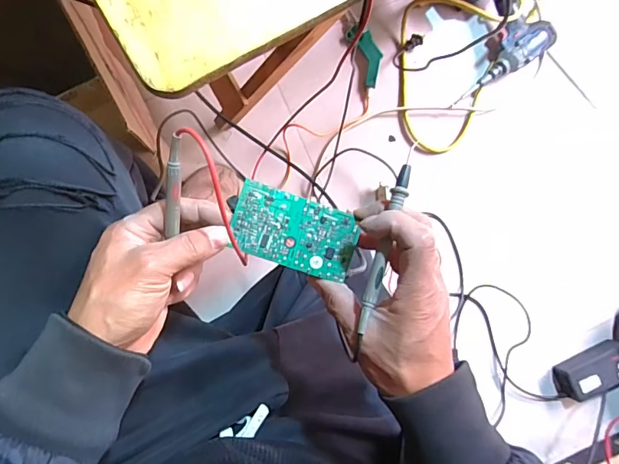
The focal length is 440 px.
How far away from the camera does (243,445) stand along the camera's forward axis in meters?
0.36

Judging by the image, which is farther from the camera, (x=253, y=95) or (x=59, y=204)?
(x=253, y=95)

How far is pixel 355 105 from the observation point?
889 millimetres

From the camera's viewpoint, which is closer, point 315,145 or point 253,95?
point 253,95

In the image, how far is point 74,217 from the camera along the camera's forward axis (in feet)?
1.05

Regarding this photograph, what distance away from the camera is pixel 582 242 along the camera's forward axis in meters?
1.09

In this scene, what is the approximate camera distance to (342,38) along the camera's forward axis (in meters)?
0.88

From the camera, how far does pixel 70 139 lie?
0.32 metres

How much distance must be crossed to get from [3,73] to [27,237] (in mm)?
443

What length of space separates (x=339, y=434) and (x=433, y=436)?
158 millimetres

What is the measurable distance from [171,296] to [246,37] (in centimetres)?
20.7

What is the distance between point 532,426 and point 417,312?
2.772 feet

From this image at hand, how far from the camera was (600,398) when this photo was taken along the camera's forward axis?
0.88m

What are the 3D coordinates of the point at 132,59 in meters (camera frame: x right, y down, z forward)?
(-0.129, -0.126, 0.313)

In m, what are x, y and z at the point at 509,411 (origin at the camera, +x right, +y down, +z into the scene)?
(0.436, 0.392, 0.981)

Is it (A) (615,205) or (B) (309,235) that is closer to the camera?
(B) (309,235)

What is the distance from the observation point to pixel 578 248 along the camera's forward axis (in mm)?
1095

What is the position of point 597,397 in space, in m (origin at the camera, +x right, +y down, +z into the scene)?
(0.560, 0.323, 0.883)

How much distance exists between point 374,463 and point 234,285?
1.628ft

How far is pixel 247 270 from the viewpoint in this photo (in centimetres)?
86.9

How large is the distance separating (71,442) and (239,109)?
60.3 cm

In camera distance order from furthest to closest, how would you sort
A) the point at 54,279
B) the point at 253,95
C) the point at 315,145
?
the point at 315,145
the point at 253,95
the point at 54,279

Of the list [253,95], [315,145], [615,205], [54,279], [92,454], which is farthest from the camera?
[615,205]
